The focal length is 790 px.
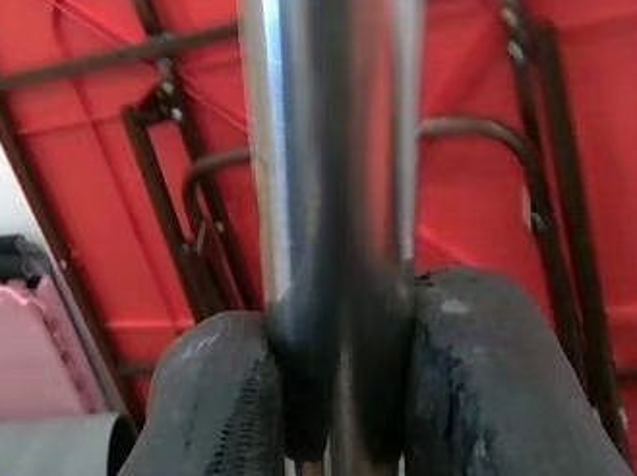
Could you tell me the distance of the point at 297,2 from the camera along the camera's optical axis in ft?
0.235

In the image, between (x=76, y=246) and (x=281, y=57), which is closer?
(x=281, y=57)

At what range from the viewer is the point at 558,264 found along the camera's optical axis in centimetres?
71.3

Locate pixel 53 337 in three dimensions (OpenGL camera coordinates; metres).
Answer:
(-0.373, -0.140, -1.092)

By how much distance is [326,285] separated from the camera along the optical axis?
3.25 inches

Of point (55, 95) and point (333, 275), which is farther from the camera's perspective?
point (55, 95)

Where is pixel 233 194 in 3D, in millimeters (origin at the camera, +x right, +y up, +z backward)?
(-94, 48, -859)

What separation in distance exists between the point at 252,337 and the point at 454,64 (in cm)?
64.5

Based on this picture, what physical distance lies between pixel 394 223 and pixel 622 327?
2.490ft

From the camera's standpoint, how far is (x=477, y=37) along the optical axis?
68.0 centimetres

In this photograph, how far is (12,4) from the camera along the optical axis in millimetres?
832

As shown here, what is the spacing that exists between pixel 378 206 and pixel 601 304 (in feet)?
2.279

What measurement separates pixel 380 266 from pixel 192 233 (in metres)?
0.776

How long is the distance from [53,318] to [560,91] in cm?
76.4

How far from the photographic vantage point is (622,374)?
31.64 inches

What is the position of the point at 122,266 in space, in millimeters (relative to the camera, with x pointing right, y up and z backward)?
(-245, -35, -975)

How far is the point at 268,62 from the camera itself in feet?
0.247

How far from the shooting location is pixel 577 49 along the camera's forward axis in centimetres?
66.1

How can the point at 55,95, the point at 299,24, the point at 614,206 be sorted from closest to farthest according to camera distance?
the point at 299,24 → the point at 614,206 → the point at 55,95

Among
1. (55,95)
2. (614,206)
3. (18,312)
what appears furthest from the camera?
(18,312)

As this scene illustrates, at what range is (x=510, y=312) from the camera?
0.266 ft

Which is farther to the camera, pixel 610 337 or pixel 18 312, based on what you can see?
pixel 18 312

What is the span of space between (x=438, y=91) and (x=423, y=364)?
0.656 m
